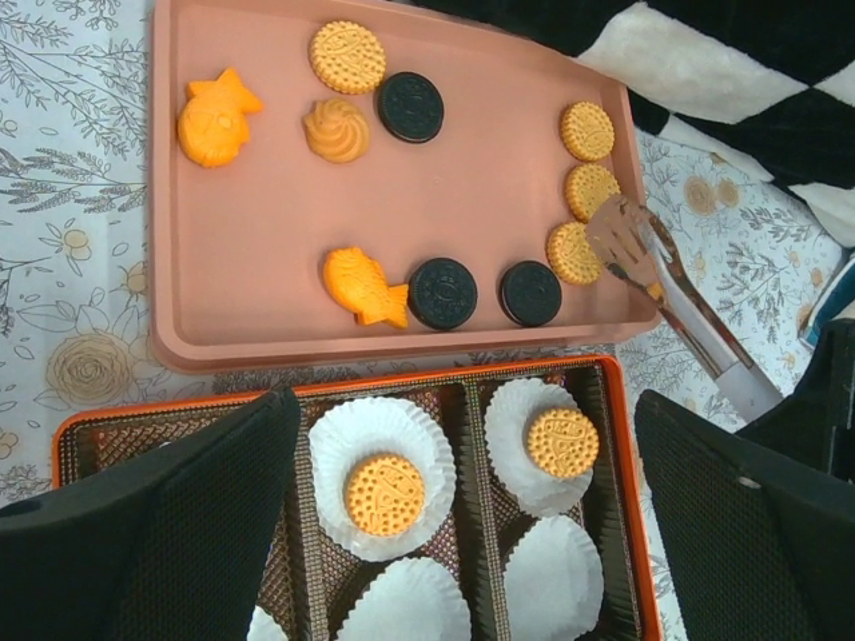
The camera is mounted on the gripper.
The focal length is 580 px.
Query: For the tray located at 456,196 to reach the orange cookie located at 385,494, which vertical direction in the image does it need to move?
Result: down
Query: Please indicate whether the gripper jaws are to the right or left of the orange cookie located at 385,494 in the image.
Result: right
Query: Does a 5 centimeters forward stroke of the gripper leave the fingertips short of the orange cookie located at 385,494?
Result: yes
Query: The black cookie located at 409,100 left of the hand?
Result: yes
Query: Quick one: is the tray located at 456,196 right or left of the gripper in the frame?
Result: left
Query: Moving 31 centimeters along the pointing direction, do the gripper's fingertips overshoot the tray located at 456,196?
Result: yes
